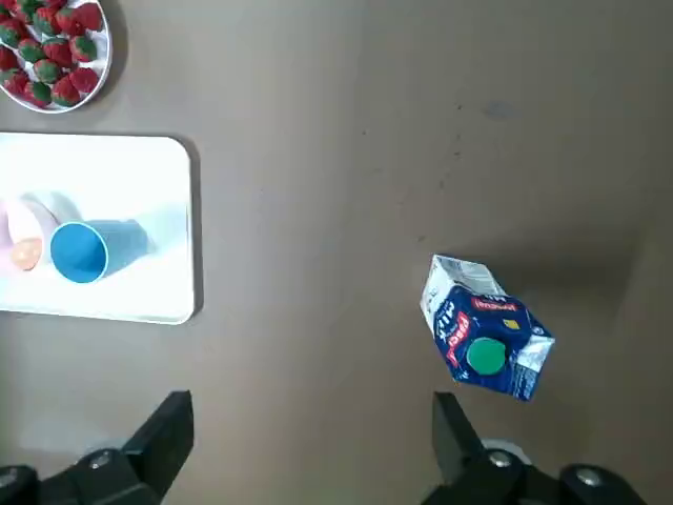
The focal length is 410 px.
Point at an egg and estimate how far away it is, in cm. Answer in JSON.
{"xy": [26, 251], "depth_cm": 58.0}
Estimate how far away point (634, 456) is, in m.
0.568
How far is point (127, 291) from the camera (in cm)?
59.6
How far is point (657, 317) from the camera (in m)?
0.529
